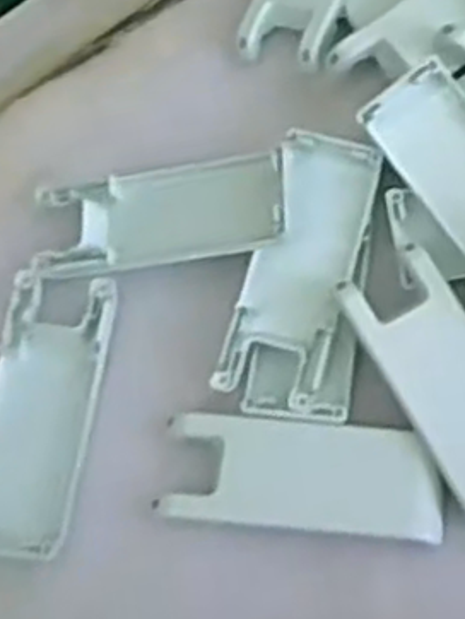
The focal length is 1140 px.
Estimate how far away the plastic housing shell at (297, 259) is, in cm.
43.4
